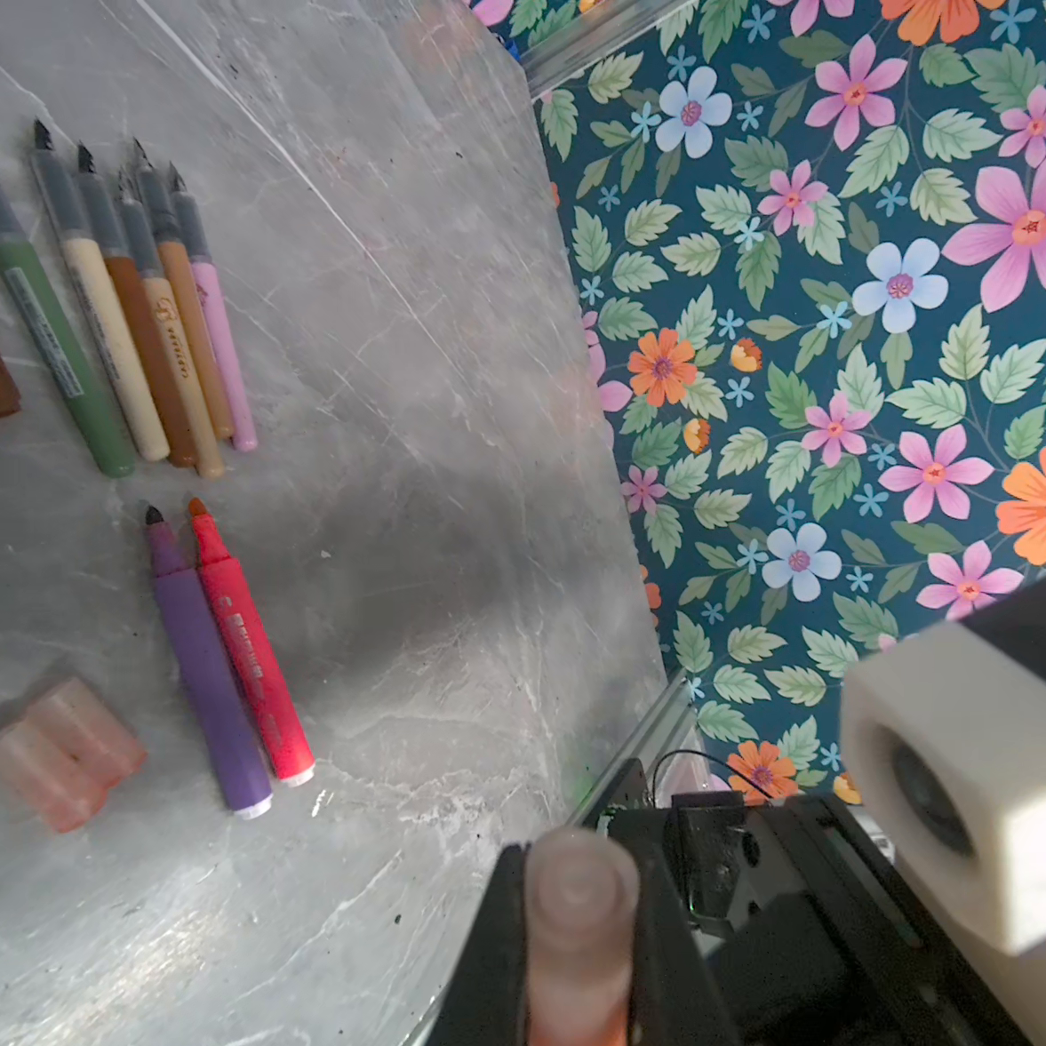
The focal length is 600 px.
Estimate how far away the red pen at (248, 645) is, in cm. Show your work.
Actual span ~ 12.2 cm
Edge pixels: (192, 501), (302, 782)
Span in pixels = sqrt((302 - 192)**2 + (782 - 501)**2) = 302 px
Depth = focal length * actual span / span in pixels = 600 * 12.2 / 302 = 24.2 cm
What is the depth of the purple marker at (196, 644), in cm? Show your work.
Actual span ~ 12.3 cm
Edge pixels: (148, 508), (258, 815)
Span in pixels = sqrt((258 - 148)**2 + (815 - 508)**2) = 326 px
Depth = focal length * actual span / span in pixels = 600 * 12.3 / 326 = 22.6 cm
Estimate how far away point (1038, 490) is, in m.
0.608
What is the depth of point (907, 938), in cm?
12.5
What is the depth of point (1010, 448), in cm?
61.2
